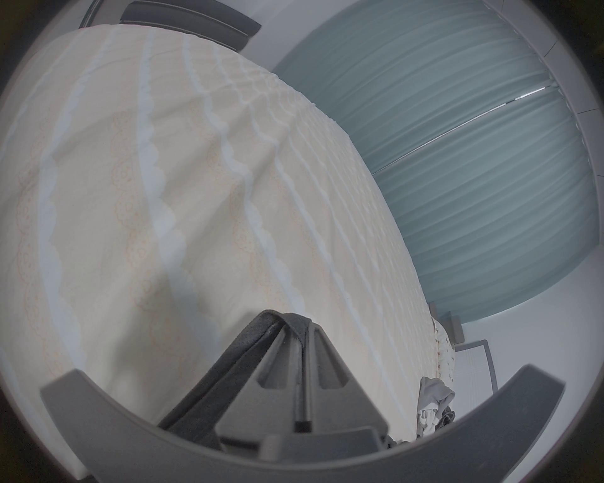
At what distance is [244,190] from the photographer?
0.452ft

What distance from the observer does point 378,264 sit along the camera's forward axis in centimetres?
34.8

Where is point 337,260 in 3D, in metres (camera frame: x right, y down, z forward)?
(0.050, 0.026, 0.217)

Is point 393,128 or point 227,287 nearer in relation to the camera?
point 227,287

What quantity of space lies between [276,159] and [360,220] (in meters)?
0.244

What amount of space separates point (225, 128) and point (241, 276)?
0.516 feet

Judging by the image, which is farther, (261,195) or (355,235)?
(355,235)

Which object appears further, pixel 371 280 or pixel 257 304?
pixel 371 280

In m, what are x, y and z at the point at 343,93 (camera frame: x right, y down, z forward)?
(0.374, -1.280, 1.089)

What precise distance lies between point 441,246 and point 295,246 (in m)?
1.490

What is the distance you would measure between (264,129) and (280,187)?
0.105m

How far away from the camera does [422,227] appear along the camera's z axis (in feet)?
3.747

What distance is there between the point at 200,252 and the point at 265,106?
0.294 m

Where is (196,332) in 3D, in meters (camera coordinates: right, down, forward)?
(-0.059, 0.052, 0.075)

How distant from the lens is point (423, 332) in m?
0.583

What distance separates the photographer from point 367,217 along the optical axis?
0.420 meters

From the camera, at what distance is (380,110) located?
1009 millimetres

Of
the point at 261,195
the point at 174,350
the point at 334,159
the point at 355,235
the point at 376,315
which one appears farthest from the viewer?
the point at 334,159

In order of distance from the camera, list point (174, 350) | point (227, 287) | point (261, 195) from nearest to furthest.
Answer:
point (174, 350), point (227, 287), point (261, 195)

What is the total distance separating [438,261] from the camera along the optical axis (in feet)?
3.718

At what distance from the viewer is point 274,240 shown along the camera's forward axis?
5.79 inches

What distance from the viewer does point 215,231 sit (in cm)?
10.6

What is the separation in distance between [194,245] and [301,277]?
98mm
